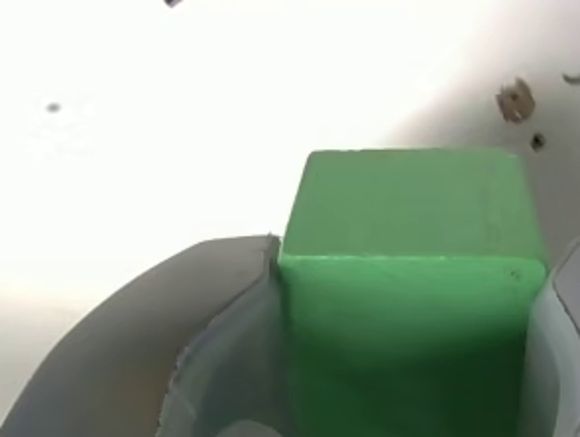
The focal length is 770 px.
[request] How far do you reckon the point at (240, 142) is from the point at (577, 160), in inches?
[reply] 4.1 in.
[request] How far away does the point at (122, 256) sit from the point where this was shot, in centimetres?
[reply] 27.9 cm.
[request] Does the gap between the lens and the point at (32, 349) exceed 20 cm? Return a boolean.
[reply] True
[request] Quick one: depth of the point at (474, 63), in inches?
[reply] 9.2 in.
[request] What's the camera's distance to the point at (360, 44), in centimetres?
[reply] 23.6 cm.
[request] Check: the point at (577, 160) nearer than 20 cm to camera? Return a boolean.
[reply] False
